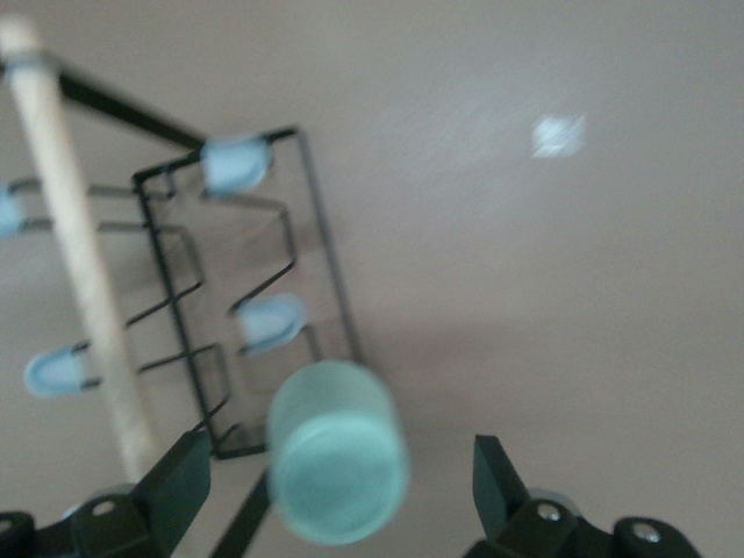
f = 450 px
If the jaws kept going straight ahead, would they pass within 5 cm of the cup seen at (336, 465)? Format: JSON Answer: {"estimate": true}
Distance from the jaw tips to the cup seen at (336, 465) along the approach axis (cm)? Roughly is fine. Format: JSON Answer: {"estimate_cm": 3}
